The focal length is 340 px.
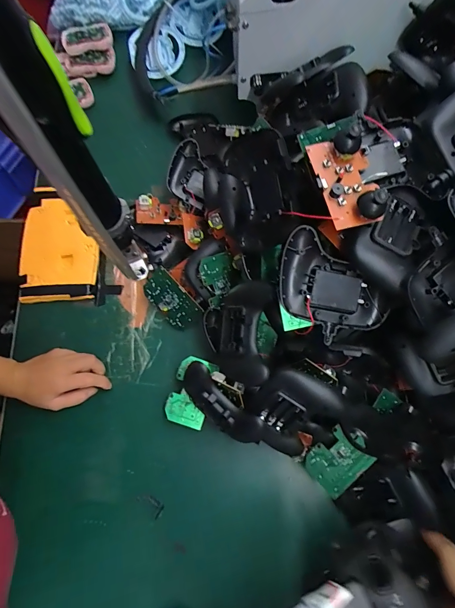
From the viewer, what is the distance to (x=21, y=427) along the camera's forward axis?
49.0 cm

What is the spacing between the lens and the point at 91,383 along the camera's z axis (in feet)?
1.551

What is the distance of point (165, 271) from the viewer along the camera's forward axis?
50.4 centimetres

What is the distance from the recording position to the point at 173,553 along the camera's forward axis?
46.6 cm

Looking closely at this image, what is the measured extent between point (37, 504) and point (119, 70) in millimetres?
757

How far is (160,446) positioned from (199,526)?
121 millimetres

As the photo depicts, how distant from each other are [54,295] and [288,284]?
0.377 meters

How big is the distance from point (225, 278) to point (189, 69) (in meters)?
0.477

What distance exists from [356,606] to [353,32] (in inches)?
25.77

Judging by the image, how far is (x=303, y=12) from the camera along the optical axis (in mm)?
439

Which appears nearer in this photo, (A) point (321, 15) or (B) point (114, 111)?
(A) point (321, 15)

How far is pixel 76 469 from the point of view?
482mm

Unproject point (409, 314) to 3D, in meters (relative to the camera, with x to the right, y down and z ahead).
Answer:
(0.206, 0.012, 0.386)

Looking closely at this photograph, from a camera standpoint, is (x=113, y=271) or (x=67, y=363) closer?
(x=67, y=363)

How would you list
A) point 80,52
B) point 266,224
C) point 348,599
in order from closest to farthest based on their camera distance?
point 348,599, point 266,224, point 80,52

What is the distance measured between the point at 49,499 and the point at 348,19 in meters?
0.772

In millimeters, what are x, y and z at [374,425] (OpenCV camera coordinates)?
(174, 144, 404)

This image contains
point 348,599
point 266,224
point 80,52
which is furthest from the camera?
point 80,52

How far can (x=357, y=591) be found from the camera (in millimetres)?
269

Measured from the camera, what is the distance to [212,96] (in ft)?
1.975

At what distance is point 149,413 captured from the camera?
0.497 meters

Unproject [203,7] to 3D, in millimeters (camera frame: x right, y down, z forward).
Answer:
(-49, -591, 681)

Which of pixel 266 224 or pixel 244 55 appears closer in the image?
pixel 266 224
